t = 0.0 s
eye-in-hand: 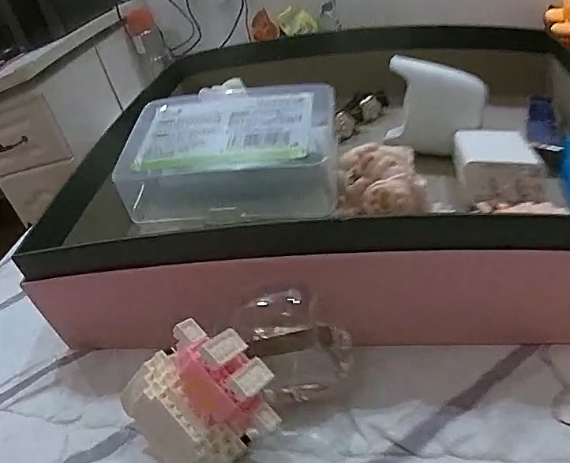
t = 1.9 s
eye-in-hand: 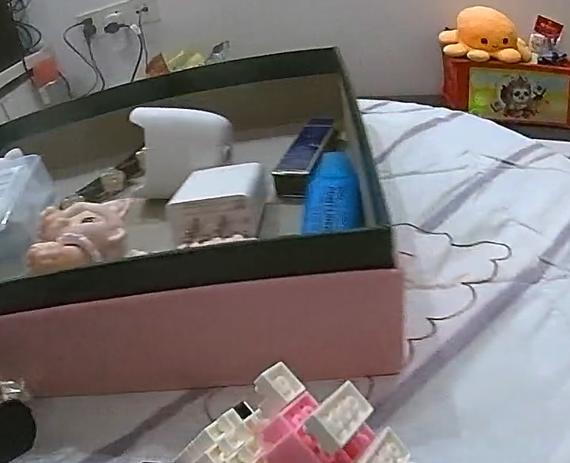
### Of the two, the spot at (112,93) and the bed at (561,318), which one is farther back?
The spot at (112,93).

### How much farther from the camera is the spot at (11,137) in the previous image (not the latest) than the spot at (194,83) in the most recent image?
711 mm.

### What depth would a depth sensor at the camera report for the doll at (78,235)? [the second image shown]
185 mm.

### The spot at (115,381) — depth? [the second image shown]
169 mm.

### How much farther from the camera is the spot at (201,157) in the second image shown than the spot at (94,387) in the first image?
68 mm.

